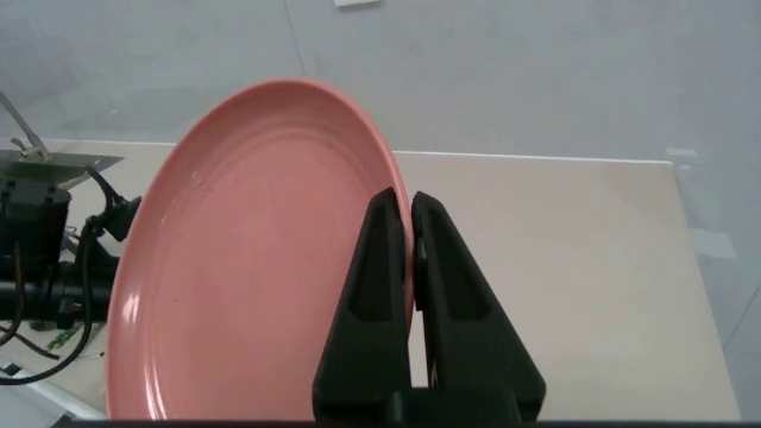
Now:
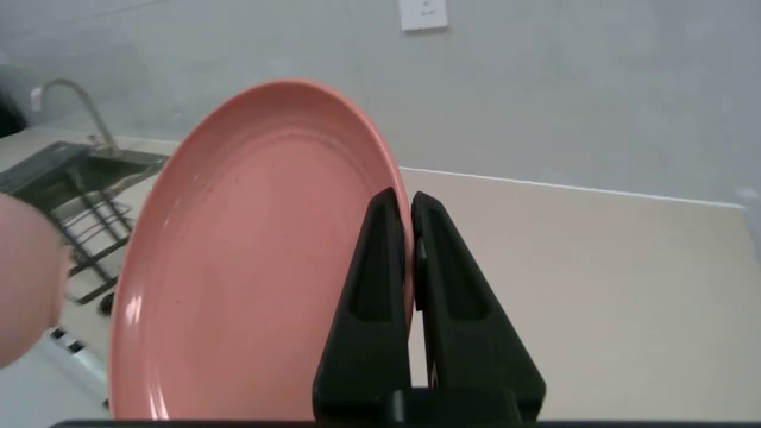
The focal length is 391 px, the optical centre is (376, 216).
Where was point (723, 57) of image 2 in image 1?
[642, 20]
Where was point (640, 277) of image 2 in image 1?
[580, 237]
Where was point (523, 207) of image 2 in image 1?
[470, 180]
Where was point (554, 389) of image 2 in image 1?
hidden
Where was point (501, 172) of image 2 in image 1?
[448, 148]
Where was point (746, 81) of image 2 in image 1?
[663, 42]
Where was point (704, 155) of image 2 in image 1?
[633, 116]
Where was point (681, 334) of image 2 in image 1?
[618, 287]
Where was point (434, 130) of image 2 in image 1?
[379, 109]
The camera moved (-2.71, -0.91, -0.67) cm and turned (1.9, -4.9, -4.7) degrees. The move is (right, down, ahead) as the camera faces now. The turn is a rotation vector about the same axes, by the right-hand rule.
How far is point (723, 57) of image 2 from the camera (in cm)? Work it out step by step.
In image 1: (642, 20)
Lens distortion: small
With the camera's turn undone = (642, 20) rotated by (-1.9, 4.9, 4.7) degrees = (705, 48)
Disparity in x = 705 - 723 = -18 px
Pixels from centre = 705 - 376 = 329 px
Depth = (focal length · move right - pixels from centre · move ahead) / disparity = (391 · (-2.71) - 329 · (-0.67)) / (-18) = (-1059.61 - (-220.43)) / (-18) = -839.18 / (-18) = 46.6 cm
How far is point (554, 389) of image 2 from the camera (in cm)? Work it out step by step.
In image 1: hidden, so can't triangulate
Estimated depth ≈ 37.2 cm
